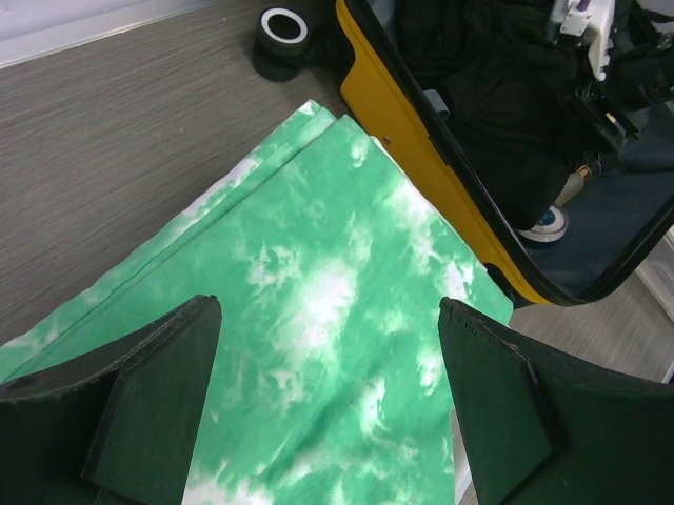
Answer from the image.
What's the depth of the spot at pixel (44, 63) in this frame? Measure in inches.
14.2 inches, roughly.
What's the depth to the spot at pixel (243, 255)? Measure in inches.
About 9.1 inches.
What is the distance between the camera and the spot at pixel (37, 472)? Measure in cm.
Approximately 6.0 centimetres.
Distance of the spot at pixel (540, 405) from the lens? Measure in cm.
It's about 7.6 centimetres away.
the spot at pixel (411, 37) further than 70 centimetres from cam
No
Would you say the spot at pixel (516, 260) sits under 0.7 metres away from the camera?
Yes
